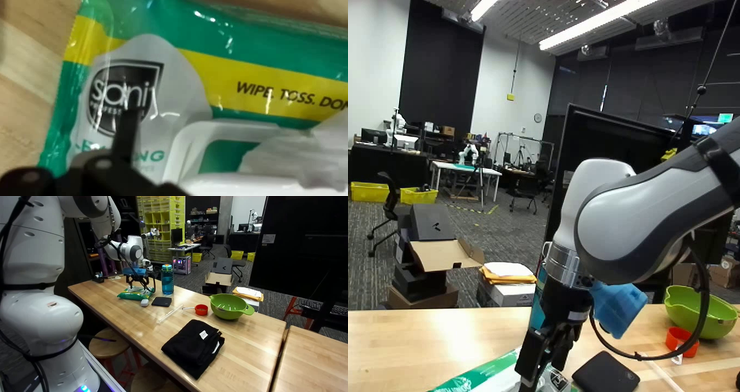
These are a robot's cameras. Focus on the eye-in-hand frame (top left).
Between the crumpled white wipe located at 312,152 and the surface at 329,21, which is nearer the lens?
the crumpled white wipe located at 312,152
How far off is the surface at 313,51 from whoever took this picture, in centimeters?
17.8 centimeters
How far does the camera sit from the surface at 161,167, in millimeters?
187 millimeters
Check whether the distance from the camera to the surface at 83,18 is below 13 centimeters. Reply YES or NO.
NO
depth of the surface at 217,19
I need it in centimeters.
16.9 centimeters
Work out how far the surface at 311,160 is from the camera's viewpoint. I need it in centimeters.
17.4 centimeters
